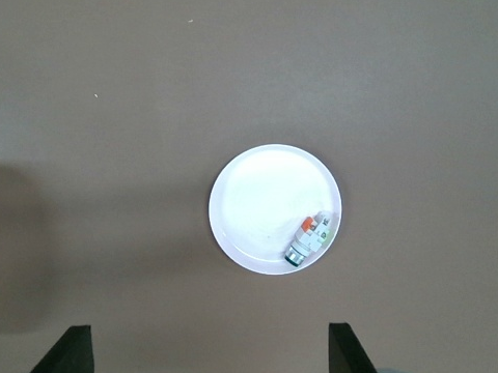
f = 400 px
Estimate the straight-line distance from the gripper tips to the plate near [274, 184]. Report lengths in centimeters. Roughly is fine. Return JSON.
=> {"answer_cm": 42}
